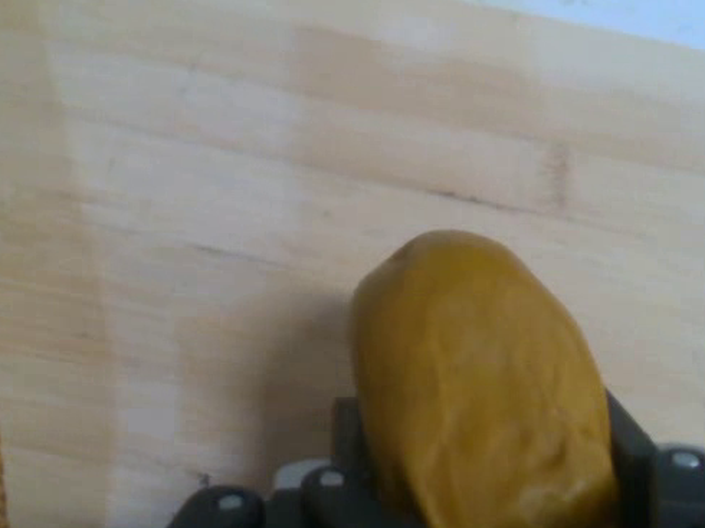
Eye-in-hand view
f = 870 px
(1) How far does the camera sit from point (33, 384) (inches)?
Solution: 8.7 inches, roughly.
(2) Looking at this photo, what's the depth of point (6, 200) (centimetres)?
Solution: Approximately 23.8 centimetres.
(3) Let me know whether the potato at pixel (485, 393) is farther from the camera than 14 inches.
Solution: no
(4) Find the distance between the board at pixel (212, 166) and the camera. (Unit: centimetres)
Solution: Estimated at 25.0 centimetres.
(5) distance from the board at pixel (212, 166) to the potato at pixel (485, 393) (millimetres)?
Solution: Around 128 millimetres.
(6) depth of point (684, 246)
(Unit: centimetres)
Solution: The camera is 26.0 centimetres from point (684, 246).
